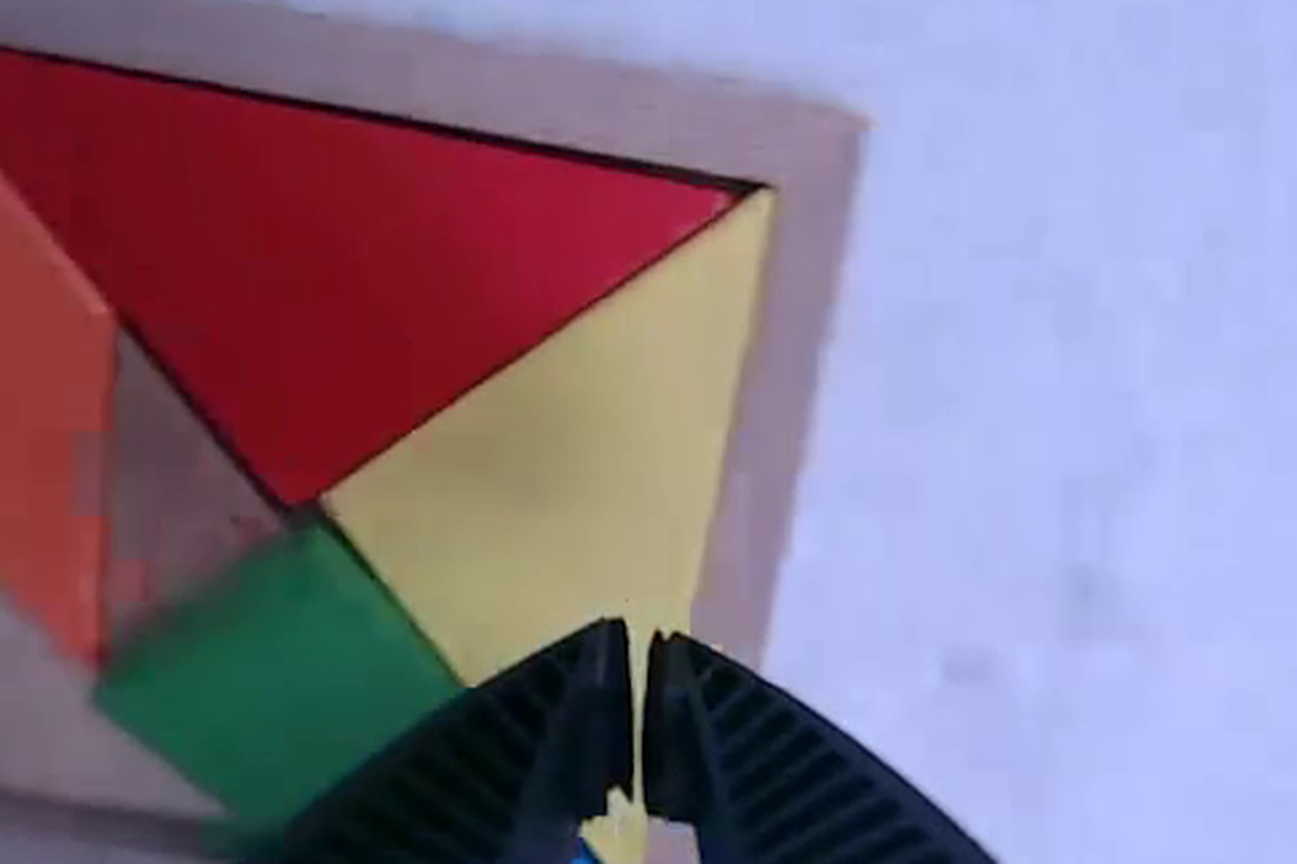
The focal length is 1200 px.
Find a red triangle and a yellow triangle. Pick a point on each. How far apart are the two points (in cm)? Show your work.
Red triangle: pixel (327, 271), depth ≈ 14.1 cm
Yellow triangle: pixel (546, 506), depth ≈ 14.9 cm
Difference in the image plane ≈ 3.7 cm
Depth difference = 14.9 - 14.1 = 0.8 cm
Straight-line distance = sqrt(difference in the image plane^2 + depth difference^2) = sqrt(3.7^2 + 0.8^2) = 3.8 cm
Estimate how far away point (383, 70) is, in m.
0.136
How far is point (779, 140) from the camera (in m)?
0.138
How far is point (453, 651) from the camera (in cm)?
15.4
